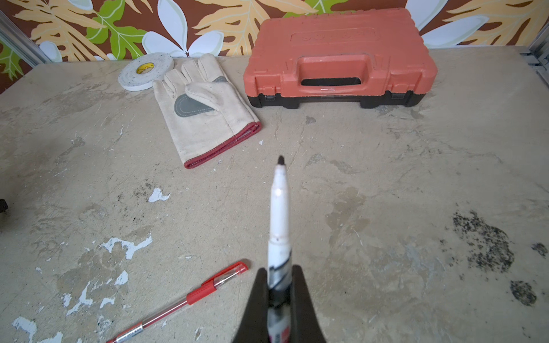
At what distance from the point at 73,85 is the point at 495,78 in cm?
83.4

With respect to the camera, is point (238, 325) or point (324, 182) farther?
point (324, 182)

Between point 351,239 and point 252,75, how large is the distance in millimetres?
244

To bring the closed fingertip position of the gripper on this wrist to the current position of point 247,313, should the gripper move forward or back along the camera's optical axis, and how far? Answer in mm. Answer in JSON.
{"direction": "back", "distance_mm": 27}

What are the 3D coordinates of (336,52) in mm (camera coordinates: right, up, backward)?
(94, 166, -289)

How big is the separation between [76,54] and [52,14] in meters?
0.096

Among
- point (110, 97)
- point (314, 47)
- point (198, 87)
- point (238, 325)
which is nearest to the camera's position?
point (238, 325)

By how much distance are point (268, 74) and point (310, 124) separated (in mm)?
94

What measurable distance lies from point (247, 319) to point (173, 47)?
0.584 metres

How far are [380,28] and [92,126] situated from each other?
537mm

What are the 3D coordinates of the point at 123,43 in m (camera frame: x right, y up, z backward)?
(-0.385, 0.306, -0.493)

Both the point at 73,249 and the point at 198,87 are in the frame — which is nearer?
the point at 73,249

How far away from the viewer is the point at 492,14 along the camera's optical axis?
1.086ft

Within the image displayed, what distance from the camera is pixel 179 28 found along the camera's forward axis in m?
0.441

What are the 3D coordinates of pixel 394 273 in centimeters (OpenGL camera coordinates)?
(12.0, -9.4, -19.0)

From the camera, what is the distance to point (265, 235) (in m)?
0.225

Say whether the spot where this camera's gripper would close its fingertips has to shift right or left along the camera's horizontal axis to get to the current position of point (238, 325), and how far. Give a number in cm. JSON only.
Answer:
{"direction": "left", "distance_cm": 3.5}

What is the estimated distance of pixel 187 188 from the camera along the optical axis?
10.63 inches

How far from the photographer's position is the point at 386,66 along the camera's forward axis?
256mm

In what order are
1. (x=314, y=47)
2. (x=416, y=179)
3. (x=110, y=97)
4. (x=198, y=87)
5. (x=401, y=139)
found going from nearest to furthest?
(x=416, y=179) → (x=401, y=139) → (x=314, y=47) → (x=198, y=87) → (x=110, y=97)

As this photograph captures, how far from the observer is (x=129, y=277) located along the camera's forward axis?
8.66 inches

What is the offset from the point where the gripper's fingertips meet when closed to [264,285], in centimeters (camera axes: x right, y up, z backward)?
(-0.4, 0.6, 1.5)

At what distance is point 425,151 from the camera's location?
0.252 metres

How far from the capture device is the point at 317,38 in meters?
0.317

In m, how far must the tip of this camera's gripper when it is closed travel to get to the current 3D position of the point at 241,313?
0.129

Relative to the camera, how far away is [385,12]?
33.2cm

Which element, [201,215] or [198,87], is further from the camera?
[198,87]
